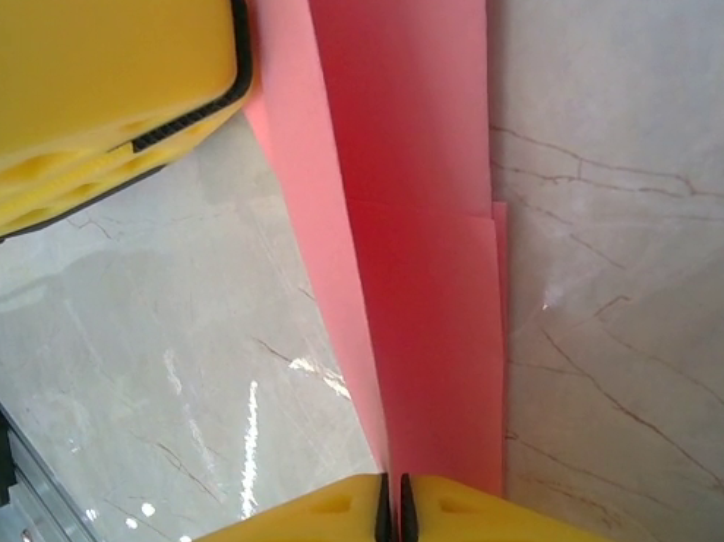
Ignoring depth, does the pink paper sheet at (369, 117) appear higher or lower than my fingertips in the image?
higher
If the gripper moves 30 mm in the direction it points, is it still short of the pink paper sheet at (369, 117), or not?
no
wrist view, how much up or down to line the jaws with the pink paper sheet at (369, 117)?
58 mm up
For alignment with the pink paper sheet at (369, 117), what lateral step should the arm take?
4 mm left
